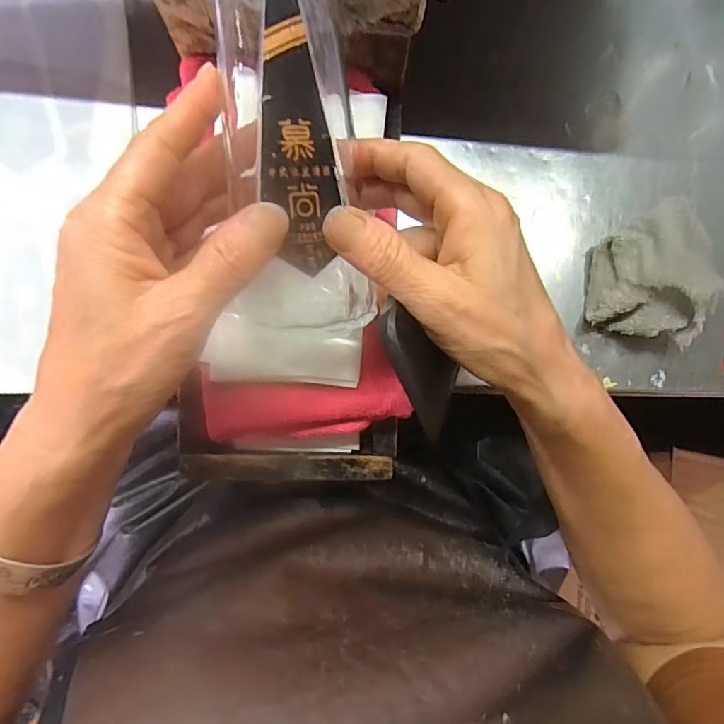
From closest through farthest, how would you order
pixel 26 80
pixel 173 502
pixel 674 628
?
pixel 674 628 < pixel 26 80 < pixel 173 502

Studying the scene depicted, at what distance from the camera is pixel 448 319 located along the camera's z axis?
8.12 inches

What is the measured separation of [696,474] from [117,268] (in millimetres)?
644

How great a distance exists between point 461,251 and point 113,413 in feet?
0.485

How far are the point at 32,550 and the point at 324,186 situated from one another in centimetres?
19.0

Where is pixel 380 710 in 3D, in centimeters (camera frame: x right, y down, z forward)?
(0.7, 12.9, 17.1)

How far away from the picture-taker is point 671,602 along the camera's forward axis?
0.792 feet

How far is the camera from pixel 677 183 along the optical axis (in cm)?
34.6

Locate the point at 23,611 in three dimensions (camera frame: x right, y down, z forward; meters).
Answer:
(-0.149, 0.112, 0.226)

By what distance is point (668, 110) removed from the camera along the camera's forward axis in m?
0.350

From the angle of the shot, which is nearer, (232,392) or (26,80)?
(232,392)

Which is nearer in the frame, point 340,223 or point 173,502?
point 340,223

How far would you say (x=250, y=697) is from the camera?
0.564ft

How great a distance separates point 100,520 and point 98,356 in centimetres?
9.1

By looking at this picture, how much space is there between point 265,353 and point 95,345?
97mm

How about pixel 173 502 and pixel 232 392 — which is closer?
pixel 232 392

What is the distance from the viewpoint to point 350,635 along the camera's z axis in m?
0.202

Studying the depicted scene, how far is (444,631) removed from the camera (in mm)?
206

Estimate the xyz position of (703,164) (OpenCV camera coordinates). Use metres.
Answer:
(0.239, -0.136, 0.347)

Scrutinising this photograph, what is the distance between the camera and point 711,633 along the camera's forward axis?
9.58 inches

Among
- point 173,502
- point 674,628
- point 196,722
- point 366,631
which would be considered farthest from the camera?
point 173,502

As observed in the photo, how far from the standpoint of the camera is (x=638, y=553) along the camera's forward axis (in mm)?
241

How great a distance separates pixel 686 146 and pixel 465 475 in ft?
0.952
